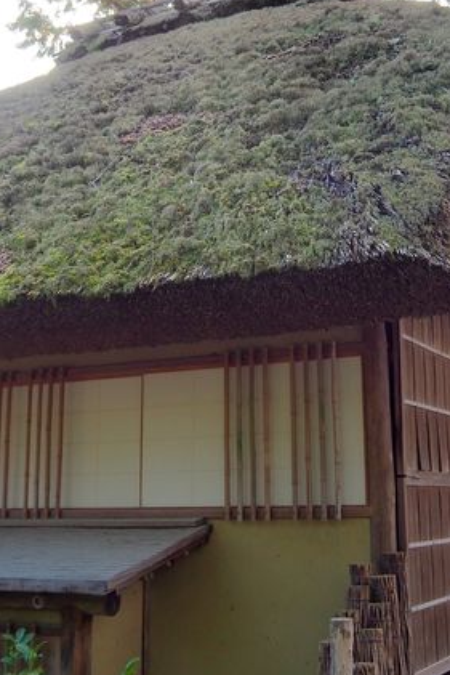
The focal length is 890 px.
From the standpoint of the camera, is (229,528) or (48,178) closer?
(229,528)

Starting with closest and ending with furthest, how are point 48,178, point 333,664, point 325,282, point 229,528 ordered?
point 333,664 < point 325,282 < point 229,528 < point 48,178

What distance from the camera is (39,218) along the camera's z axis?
15.9 feet

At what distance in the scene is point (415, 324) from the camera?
14.8 ft

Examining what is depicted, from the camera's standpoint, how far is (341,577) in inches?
163

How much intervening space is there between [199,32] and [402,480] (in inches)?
163

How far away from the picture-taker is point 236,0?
7.61 metres

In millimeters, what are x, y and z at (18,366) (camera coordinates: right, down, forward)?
(-1196, 162, 5229)

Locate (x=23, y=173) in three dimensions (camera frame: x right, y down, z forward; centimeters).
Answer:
(-125, -101, 548)

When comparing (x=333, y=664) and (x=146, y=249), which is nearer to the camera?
(x=333, y=664)

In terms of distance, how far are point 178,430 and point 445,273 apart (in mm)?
1823

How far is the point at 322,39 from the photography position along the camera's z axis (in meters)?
5.47

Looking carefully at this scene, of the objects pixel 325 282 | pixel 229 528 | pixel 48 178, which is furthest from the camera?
pixel 48 178

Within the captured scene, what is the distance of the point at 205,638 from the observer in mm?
4426

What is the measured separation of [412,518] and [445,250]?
1.39 meters

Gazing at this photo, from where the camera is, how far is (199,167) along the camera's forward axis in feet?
15.1

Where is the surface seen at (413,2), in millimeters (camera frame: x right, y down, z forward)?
(1293, -2292, 5863)

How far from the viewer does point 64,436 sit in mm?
5063

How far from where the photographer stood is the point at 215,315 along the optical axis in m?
4.00

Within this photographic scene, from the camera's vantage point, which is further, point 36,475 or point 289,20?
point 289,20

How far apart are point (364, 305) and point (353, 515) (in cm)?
104

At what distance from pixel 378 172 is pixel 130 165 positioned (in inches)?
64.5

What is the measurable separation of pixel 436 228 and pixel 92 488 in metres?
2.44
